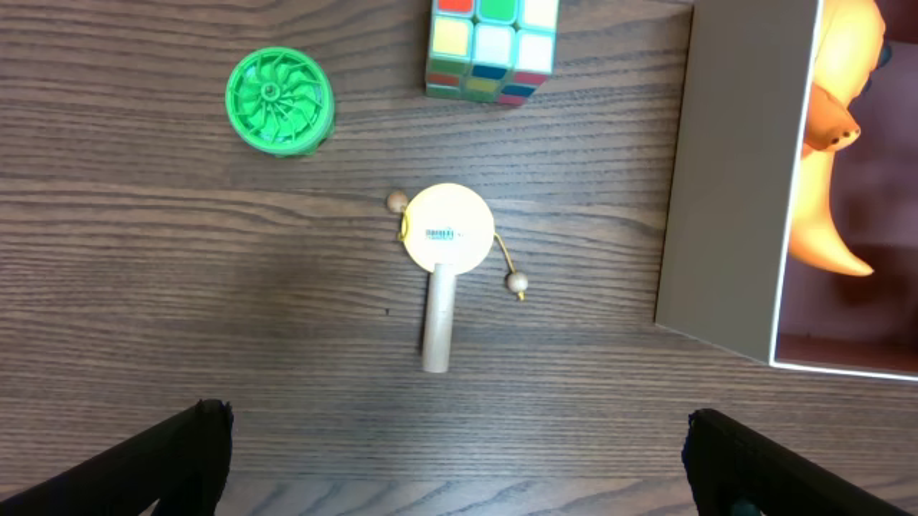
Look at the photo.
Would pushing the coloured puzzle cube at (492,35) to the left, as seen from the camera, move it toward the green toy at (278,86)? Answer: yes
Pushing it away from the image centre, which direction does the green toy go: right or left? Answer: left
